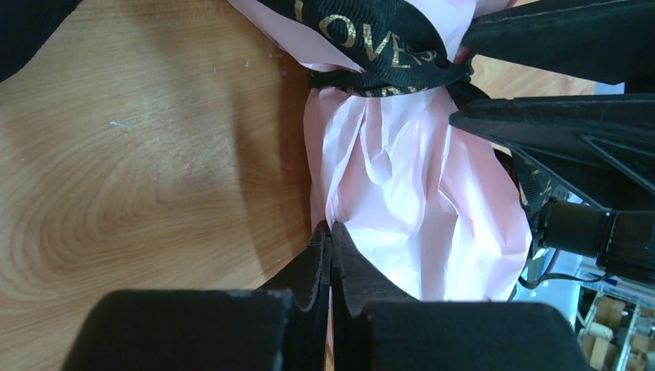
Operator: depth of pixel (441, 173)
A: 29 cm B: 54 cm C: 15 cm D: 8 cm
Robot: C
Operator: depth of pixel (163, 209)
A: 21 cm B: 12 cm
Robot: B
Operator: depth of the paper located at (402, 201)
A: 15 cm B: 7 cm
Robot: A
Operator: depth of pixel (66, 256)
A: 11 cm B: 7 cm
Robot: A
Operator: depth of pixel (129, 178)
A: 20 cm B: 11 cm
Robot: B
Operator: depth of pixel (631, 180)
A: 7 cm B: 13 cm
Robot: B
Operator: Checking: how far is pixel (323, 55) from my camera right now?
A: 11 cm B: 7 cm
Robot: A
